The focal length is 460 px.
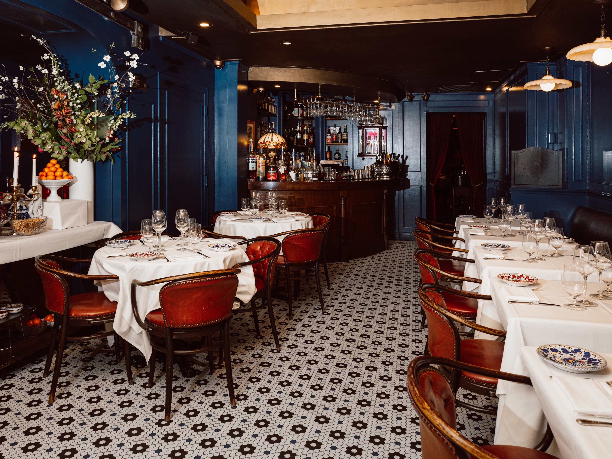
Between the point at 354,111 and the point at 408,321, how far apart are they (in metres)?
4.93

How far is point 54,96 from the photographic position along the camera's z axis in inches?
166

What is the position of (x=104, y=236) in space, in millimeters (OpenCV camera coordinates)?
(-2014, 66, 4633)

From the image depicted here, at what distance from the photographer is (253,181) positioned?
740 cm

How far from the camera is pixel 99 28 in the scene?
15.0 feet

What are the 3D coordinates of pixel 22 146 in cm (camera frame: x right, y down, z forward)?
(-495, -145, 809)

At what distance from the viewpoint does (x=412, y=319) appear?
15.8 ft

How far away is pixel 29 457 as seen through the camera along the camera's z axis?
8.04ft

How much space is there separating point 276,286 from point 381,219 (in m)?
3.38

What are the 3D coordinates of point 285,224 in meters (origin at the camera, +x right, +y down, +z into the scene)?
(-0.23, -0.06, 5.29)

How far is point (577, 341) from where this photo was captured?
6.63 ft

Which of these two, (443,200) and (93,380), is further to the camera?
(443,200)

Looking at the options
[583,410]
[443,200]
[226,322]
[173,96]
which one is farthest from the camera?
[443,200]

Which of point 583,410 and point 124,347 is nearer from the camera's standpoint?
point 583,410

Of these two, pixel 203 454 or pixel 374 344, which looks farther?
pixel 374 344

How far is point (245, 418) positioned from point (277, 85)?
6.09 m

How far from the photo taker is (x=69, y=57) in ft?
15.6

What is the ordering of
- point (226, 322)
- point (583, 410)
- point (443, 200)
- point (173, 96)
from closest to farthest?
1. point (583, 410)
2. point (226, 322)
3. point (173, 96)
4. point (443, 200)

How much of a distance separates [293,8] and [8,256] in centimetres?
409

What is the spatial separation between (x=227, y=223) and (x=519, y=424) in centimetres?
395

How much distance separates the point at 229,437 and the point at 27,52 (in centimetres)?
638

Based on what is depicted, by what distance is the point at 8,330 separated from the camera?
3629mm

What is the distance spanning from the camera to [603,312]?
7.00 feet
